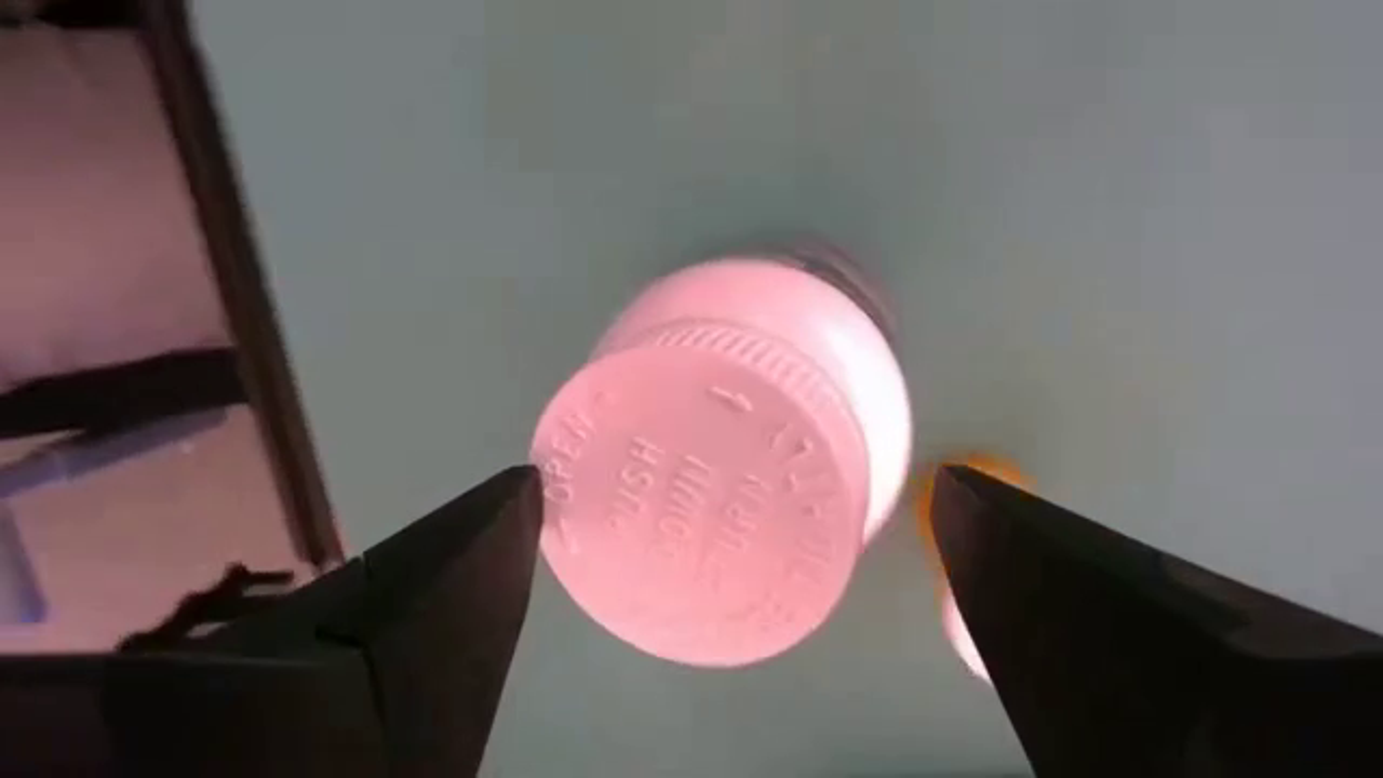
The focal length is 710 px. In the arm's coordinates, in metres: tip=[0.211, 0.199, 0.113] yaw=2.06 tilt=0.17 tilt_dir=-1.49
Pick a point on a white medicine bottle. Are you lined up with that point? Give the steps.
White medicine bottle: at (724, 508)
Where the gripper would land: (755, 508)
Error right in the image ~ -0.004 m
Error up in the image ~ 0.005 m
Image right, in the arm's axes = (cos(yaw), sin(yaw)) = (cos(2.06), sin(2.06)) = (-0.470, 0.883)
Image up, in the arm's axes = (-sin(yaw), cos(yaw)) = (-0.883, -0.470)
Move = error right * image right + error up * image up = -0.004 * (-0.470, 0.883) + 0.005 * (-0.883, -0.470) = (-0.003, -0.006) m
Goal = tip + move = (0.211, 0.199) + (-0.003, -0.006) = (0.208, 0.193) m
Distance to move = sqrt((-0.003)**2 + (-0.006)**2) = 0.007 m
Lined up (within 0.02 m)? 0.007 < 0.02, so yes
